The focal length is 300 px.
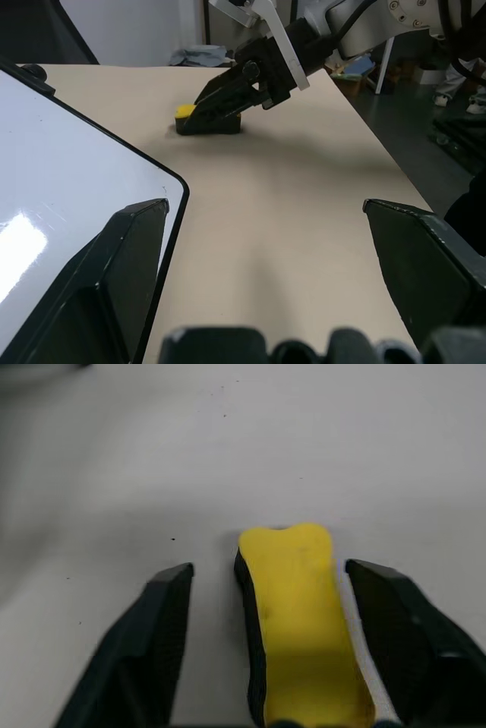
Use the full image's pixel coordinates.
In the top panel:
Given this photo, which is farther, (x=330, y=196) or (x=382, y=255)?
(x=330, y=196)

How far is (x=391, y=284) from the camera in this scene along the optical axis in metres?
0.09

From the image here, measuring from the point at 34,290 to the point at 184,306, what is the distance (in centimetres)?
6.7

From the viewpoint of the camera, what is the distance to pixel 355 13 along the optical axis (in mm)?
234

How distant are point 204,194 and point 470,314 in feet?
0.61

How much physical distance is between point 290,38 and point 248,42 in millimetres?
36

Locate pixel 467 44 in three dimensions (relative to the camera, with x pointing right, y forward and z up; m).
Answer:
(0.173, 0.227, 0.107)

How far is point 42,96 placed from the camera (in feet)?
0.62

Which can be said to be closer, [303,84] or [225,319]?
[225,319]

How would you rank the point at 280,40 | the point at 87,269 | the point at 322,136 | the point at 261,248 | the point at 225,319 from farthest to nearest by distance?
the point at 322,136, the point at 280,40, the point at 261,248, the point at 225,319, the point at 87,269

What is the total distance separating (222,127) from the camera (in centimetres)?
31.1

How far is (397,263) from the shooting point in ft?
0.27

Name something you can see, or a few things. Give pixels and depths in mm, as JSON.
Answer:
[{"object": "eraser", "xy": [185, 115], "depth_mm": 312}]

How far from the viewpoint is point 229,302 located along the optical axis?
0.16 m

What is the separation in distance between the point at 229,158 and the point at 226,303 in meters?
0.15

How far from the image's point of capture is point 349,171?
26.4 centimetres

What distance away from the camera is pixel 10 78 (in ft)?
0.60

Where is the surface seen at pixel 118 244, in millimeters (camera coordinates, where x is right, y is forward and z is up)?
(-27, 66, -13)
